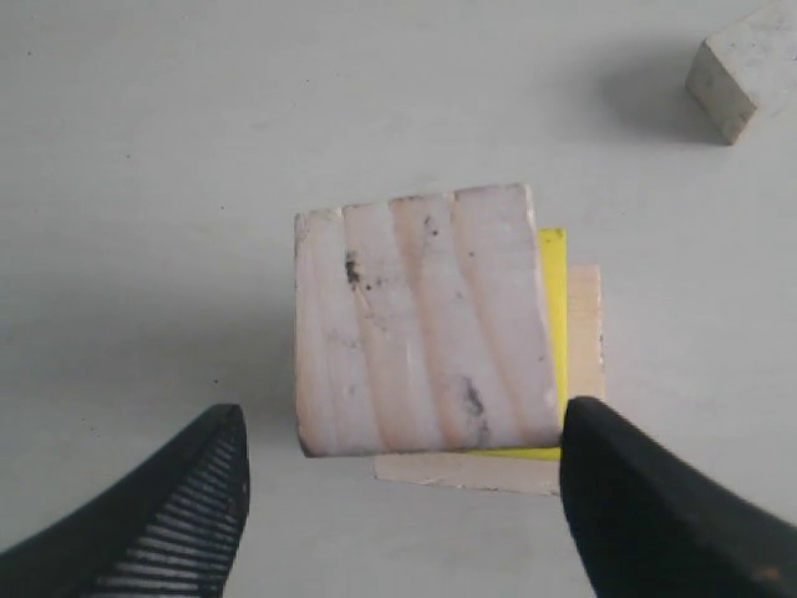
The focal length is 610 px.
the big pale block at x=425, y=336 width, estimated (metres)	0.049
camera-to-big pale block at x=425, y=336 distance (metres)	0.117
